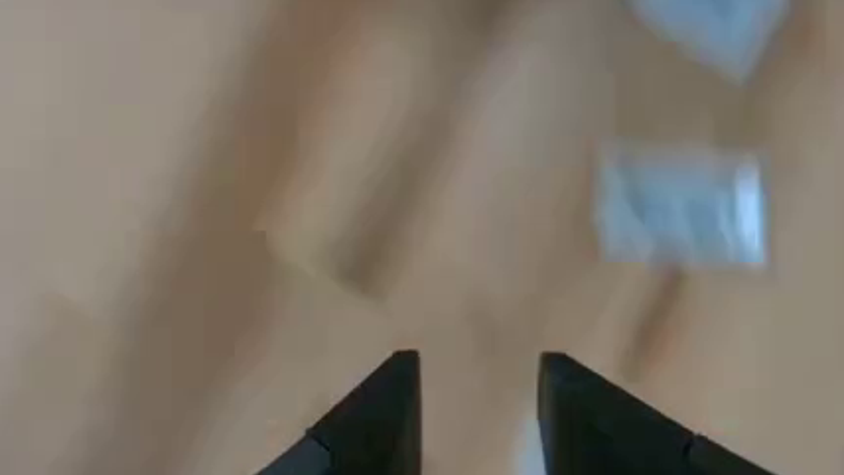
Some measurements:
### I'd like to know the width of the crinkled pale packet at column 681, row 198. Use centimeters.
roughly 4 cm

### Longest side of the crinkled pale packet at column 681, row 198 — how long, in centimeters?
roughly 6 cm

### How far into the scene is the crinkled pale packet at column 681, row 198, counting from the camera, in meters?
roughly 0.24 m

